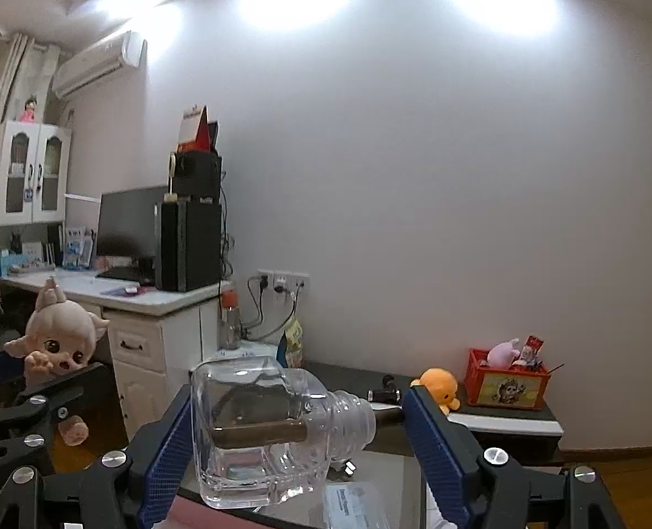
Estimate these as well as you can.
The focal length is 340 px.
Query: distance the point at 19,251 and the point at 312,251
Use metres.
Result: 2.02
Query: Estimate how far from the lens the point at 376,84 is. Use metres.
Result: 1.34
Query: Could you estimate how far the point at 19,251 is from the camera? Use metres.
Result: 1.62
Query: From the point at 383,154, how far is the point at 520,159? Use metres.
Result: 0.59
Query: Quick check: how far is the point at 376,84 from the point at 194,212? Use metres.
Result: 0.95
